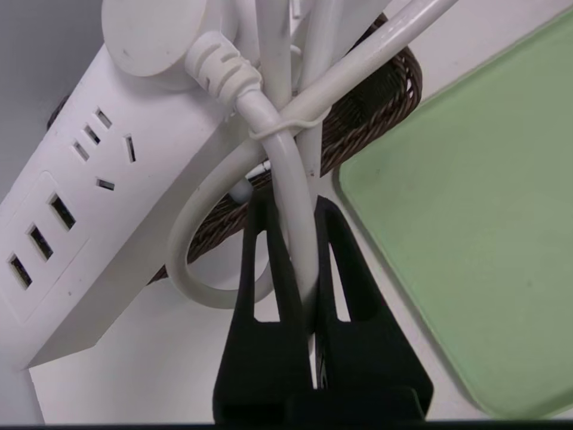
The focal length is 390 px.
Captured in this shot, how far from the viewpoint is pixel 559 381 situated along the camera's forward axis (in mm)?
308

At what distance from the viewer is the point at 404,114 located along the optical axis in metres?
0.285

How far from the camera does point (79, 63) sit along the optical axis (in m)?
0.359

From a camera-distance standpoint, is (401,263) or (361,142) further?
(401,263)

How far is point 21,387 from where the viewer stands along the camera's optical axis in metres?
0.423

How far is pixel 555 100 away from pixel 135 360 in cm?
48.1

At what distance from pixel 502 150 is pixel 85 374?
491mm

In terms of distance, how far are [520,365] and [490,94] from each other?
23.5 centimetres

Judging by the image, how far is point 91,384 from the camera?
1.380ft

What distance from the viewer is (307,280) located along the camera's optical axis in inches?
4.63

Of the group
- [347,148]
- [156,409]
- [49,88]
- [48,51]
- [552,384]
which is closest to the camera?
[347,148]

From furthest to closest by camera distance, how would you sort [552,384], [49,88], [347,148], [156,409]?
[156,409] → [49,88] → [552,384] → [347,148]

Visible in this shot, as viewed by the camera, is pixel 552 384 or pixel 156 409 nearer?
pixel 552 384

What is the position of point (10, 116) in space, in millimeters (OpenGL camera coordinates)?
(-273, 97, -364)

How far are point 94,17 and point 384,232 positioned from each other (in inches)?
12.85

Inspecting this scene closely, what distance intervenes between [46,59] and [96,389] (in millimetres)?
348

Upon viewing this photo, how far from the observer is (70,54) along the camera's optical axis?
1.139 ft

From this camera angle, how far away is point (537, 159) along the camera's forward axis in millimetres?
340

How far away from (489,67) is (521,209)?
135 millimetres

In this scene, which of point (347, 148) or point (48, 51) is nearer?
point (347, 148)

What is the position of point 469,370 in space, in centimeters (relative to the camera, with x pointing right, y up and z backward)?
(15.2, -13.0, -32.6)

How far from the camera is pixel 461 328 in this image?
0.332 m

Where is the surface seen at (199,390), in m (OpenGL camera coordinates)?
(-0.089, -0.179, -0.387)
